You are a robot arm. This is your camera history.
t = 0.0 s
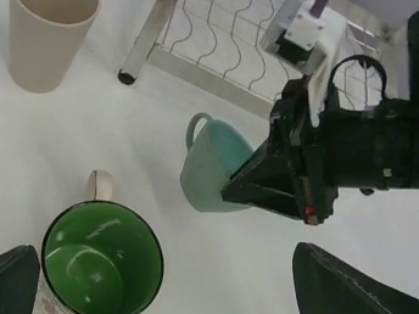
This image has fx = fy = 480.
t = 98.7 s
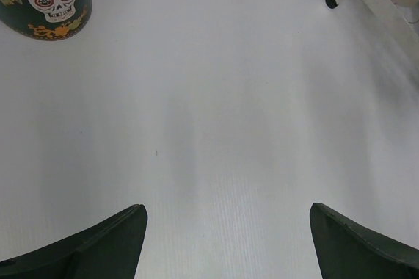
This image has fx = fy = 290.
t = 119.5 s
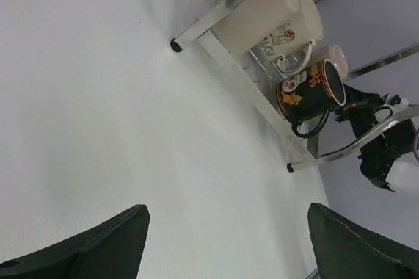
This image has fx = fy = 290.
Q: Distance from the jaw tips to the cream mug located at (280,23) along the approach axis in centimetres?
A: 42.5 cm.
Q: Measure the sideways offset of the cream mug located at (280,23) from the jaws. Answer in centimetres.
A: Right: 8.8 cm.
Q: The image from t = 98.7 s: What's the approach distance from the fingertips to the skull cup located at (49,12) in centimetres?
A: 20.5 cm.
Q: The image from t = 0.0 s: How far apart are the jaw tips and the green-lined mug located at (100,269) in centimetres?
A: 34.2 cm.
